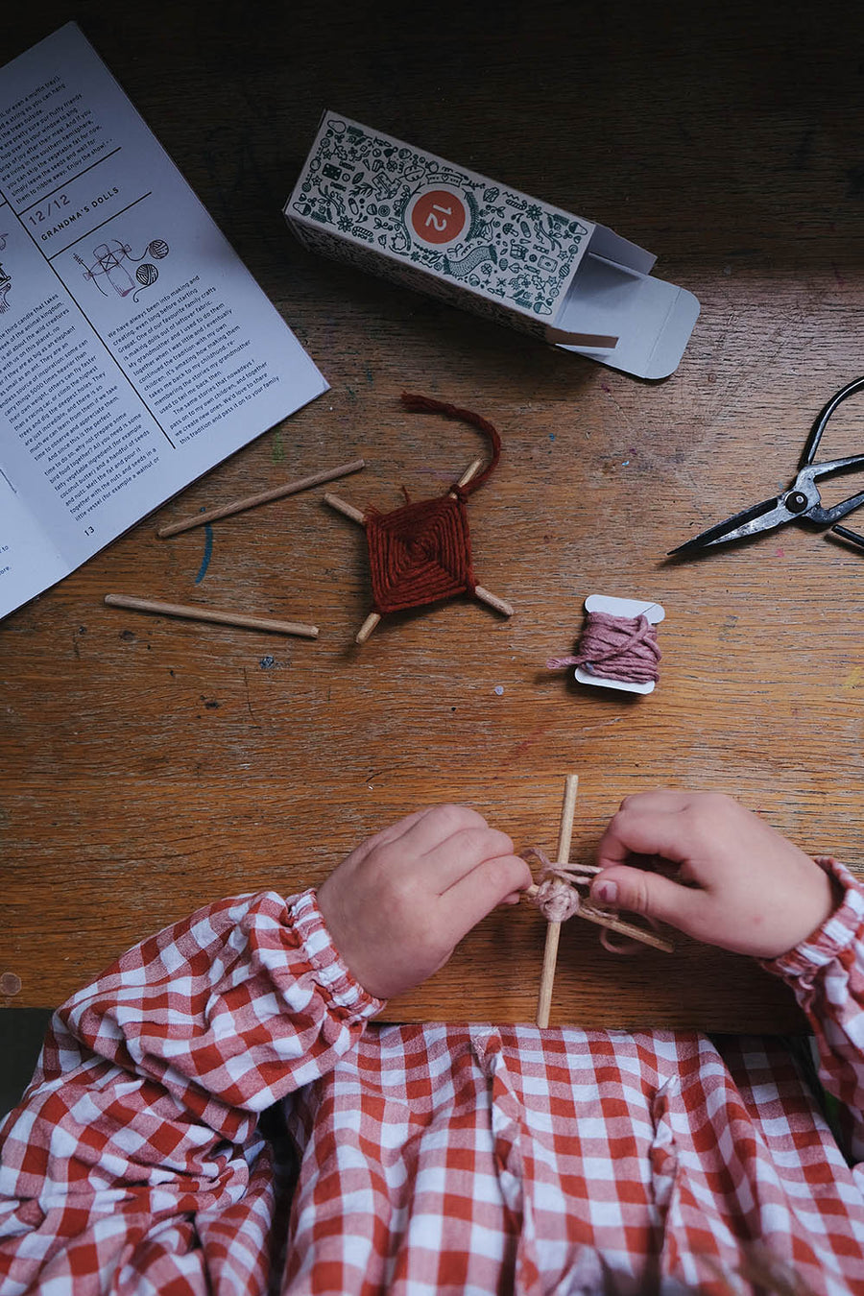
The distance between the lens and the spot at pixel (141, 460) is 53.3 cm.
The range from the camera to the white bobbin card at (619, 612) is 50.5 cm.
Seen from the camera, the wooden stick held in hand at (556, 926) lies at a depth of 46.9 cm.
